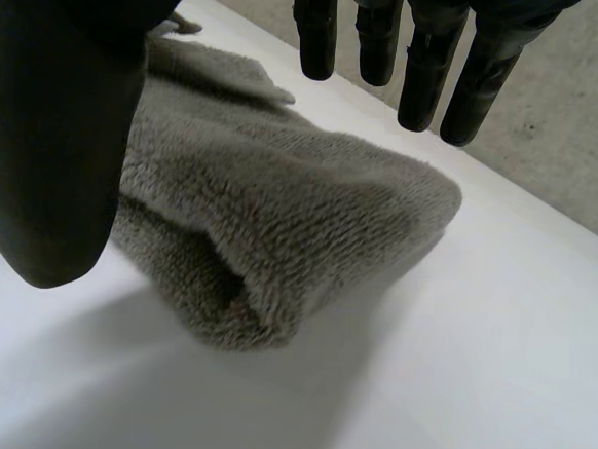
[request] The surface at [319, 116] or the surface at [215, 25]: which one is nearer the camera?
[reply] Of the surface at [319, 116] and the surface at [215, 25], the one in front from the camera's view is the surface at [319, 116].
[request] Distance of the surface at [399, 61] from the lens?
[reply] The distance between the lens and the surface at [399, 61] is 65.1 centimetres.
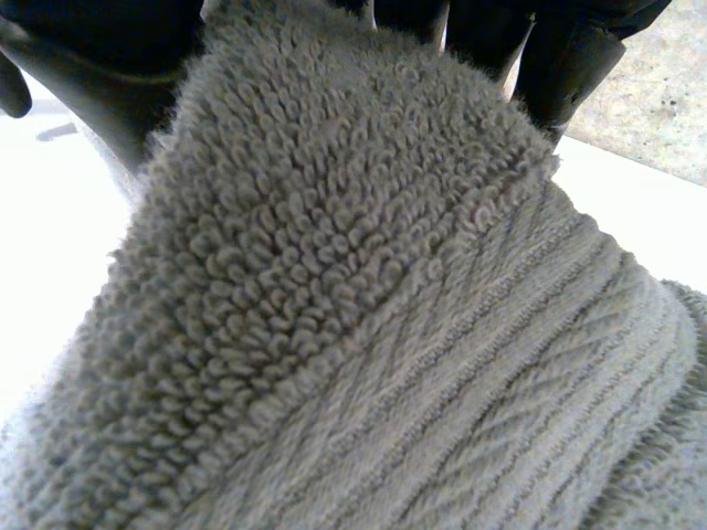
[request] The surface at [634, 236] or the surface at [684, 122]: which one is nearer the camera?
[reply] Of the surface at [634, 236] and the surface at [684, 122], the one in front from the camera's view is the surface at [634, 236].
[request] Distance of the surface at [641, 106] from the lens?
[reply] The distance between the lens and the surface at [641, 106] is 54.0 centimetres.
